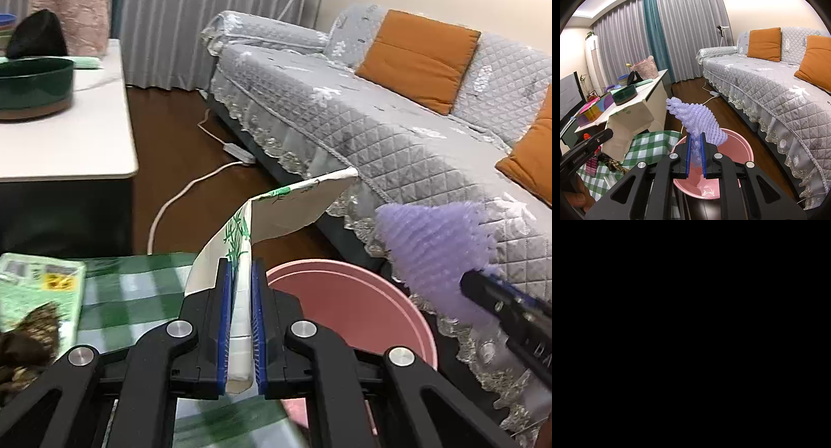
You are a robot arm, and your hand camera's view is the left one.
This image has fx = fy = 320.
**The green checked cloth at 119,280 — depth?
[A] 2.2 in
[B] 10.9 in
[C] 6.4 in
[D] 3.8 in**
[B] 10.9 in

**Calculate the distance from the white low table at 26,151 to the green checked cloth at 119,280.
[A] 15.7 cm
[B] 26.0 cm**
[A] 15.7 cm

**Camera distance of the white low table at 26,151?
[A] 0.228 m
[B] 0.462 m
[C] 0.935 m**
[A] 0.228 m

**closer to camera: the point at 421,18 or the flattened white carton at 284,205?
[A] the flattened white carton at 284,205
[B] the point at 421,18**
[A] the flattened white carton at 284,205

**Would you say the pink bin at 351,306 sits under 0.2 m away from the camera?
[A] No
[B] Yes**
[A] No

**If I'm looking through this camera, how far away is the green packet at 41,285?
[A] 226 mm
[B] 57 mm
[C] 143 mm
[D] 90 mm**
[A] 226 mm

